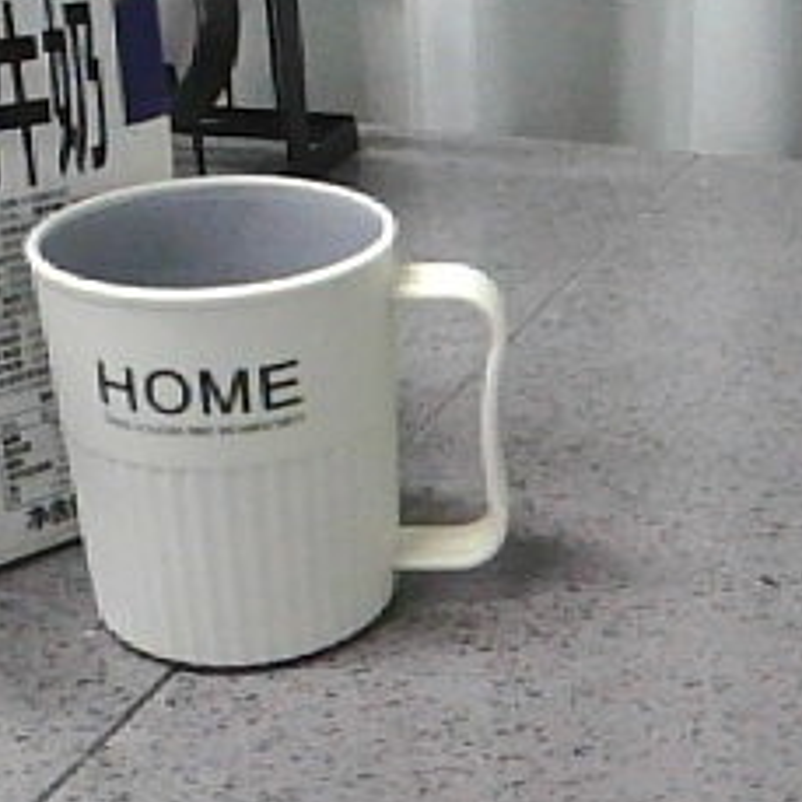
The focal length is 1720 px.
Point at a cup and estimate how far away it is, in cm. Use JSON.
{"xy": [222, 309], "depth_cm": 35.6}
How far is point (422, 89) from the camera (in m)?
0.822
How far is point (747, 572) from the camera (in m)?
0.444
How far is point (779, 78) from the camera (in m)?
0.765
